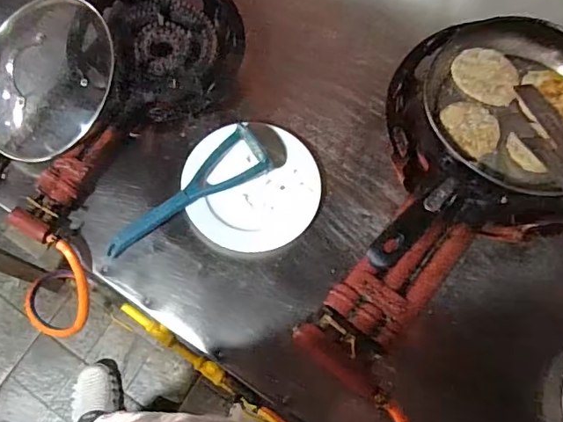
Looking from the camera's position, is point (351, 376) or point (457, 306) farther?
point (457, 306)

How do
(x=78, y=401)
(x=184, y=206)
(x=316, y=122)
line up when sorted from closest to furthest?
(x=184, y=206), (x=316, y=122), (x=78, y=401)

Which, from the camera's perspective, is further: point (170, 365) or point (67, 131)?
point (170, 365)

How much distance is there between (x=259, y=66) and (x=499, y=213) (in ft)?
1.374

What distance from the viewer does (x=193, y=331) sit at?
2.290 ft

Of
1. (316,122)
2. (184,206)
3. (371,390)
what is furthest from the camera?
(316,122)

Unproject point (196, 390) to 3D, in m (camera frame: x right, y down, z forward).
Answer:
(-0.210, 0.432, 1.198)

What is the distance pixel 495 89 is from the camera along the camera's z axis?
28.65 inches

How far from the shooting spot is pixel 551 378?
712mm

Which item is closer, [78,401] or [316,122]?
[316,122]

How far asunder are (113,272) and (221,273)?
0.158 metres

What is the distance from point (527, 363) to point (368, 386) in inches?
9.07

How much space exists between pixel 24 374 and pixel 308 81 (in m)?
0.988

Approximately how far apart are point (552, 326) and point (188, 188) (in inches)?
20.02

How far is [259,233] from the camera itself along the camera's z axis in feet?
2.398

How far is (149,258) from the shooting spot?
71.2 cm

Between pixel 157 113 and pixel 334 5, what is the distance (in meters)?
0.402

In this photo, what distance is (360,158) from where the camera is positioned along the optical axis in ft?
2.653

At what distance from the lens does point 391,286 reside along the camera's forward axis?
0.679 m

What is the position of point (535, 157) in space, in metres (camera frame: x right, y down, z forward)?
(0.304, -0.067, 0.682)

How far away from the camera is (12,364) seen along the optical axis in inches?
47.04

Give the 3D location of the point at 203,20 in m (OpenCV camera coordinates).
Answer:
(-0.125, -0.303, 0.773)

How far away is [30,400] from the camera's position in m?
1.162
